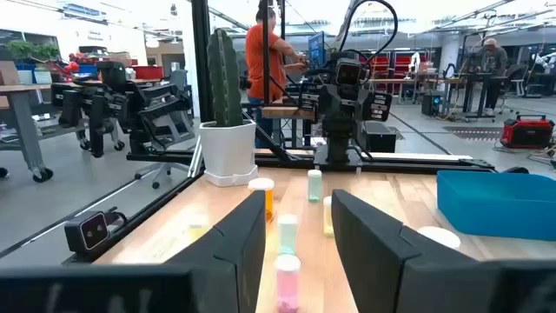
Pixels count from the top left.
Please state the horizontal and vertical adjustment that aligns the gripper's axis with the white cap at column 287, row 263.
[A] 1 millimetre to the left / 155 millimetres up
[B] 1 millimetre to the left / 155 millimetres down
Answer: B
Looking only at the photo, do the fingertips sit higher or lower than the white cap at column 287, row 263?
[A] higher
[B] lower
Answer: A
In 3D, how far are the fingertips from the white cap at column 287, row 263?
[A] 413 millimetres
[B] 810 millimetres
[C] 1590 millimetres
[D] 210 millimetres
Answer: D
